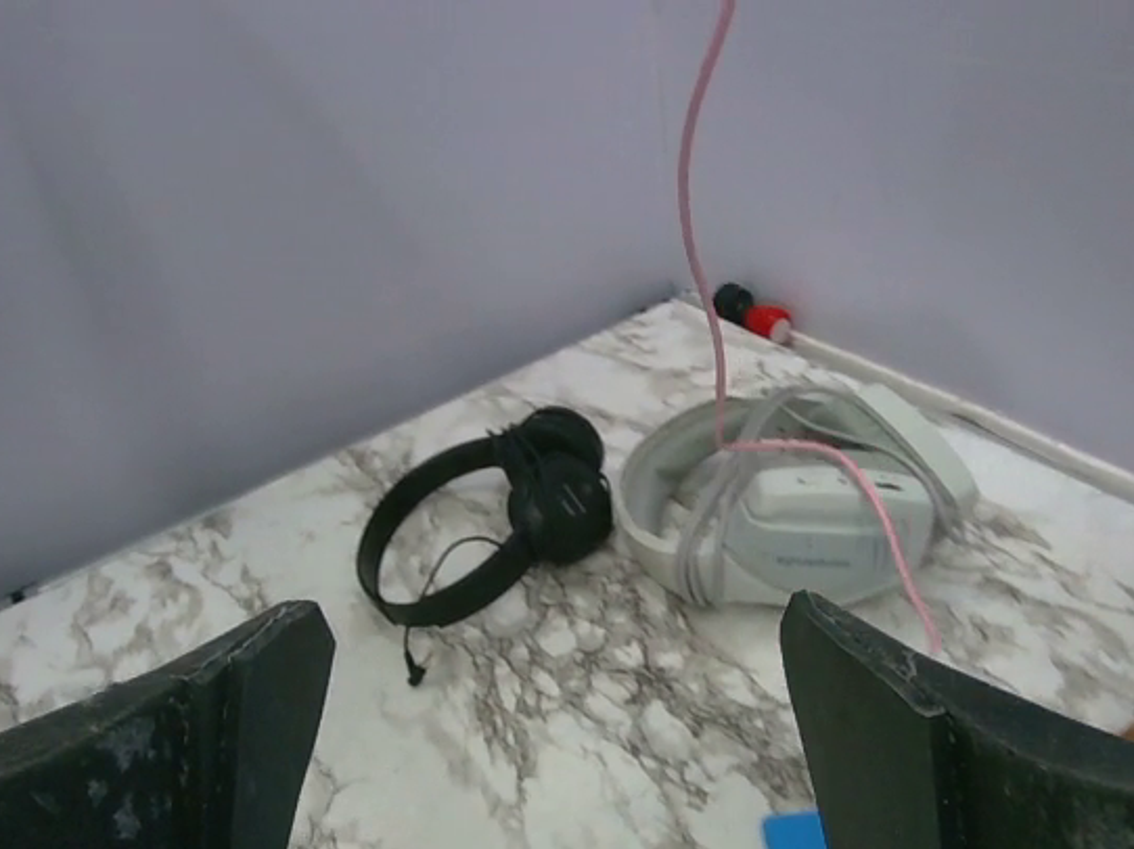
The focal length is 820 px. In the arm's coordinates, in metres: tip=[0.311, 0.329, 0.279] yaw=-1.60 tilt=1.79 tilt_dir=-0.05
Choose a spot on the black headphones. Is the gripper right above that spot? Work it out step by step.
Black headphones: at (553, 454)
Going straight down, the gripper lands: below the image
Gap right in the image ≈ -0.032 m
Gap up in the image ≈ 0.343 m
Image right, in the arm's axes = (cos(yaw), sin(yaw)) = (cos(-1.60), sin(-1.60)) = (-0.029, -1.000)
Image up, in the arm's axes = (-sin(yaw), cos(yaw)) = (1.000, -0.029)
Move = gap right × image right + gap up × image up = -0.032 × (-0.029, -1.000) + 0.343 × (1.000, -0.029) = (0.344, 0.022) m
Goal = tip + move = (0.311, 0.329) + (0.344, 0.022) = (0.655, 0.351) m
Length of the move = √(0.344² + 0.022²) = 0.345 m
Lined up (within 0.02 m)? 0.345 ≥ 0.02, so no
